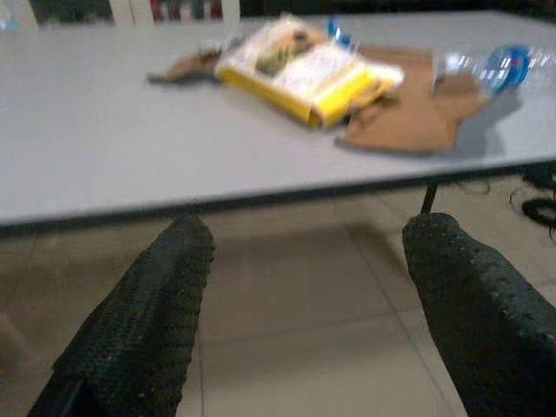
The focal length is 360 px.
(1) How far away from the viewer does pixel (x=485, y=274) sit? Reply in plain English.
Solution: About 2.7in.
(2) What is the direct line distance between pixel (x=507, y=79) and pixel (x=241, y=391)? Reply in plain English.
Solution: roughly 31.1in
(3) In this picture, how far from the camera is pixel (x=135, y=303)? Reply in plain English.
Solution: 2.5in.
